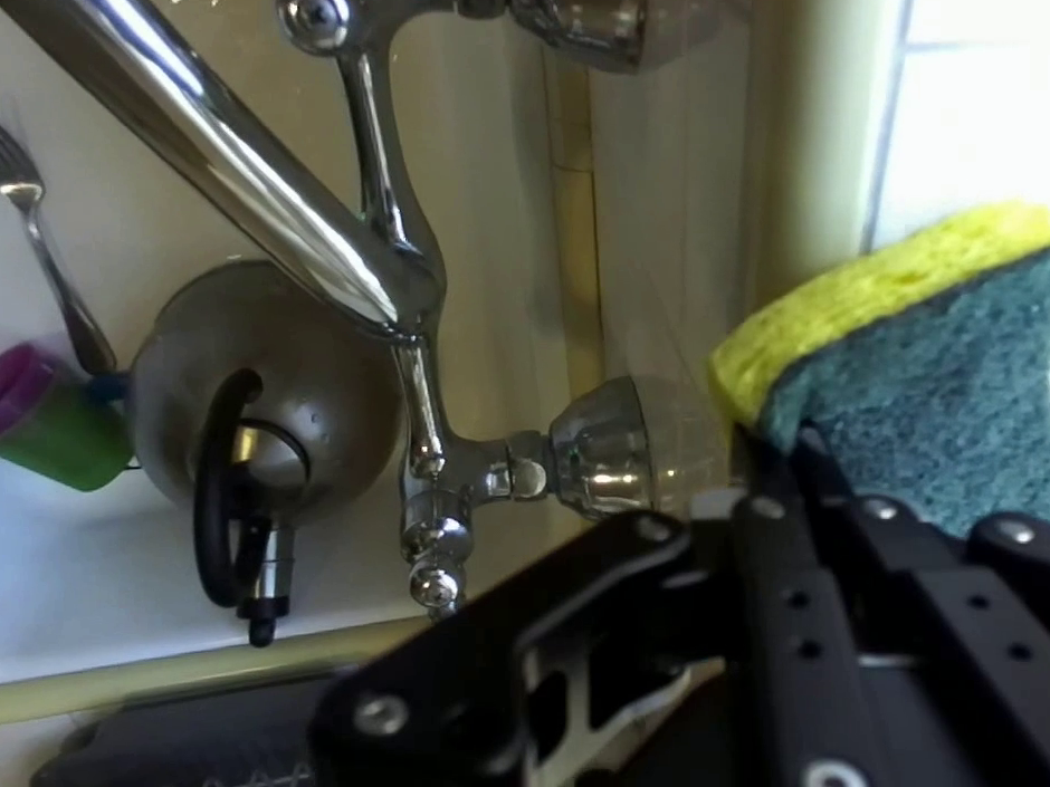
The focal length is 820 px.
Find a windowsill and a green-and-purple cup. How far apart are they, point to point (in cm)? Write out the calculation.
Windowsill: pixel (998, 106), depth ≈ 15.1 cm
Green-and-purple cup: pixel (72, 434), depth ≈ 59.2 cm
Offset across the image ≈ 47.5 cm
Depth offset = 59.2 - 15.1 = 44.1 cm
Total distance = √(offset across the image² + depth offset²) = √(47.5² + 44.1²) = 64.8 cm
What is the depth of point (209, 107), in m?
0.207
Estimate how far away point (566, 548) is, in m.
0.116
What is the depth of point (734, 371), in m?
0.158
